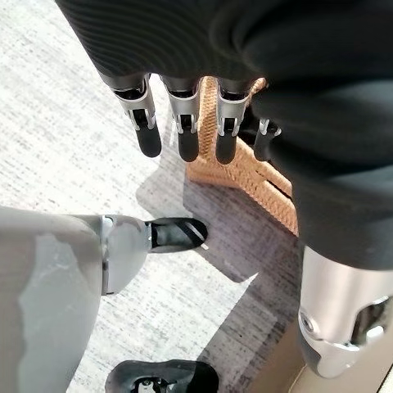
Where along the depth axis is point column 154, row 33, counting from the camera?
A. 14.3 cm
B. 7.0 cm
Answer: B.
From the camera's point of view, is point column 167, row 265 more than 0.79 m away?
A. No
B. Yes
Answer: A.
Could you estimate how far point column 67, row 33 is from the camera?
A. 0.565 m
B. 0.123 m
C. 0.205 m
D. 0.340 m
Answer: A.
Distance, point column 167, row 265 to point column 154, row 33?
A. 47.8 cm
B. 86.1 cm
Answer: A.
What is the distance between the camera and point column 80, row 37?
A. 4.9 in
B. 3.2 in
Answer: B.
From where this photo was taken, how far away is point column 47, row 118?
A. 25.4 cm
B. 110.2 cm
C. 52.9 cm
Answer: C.
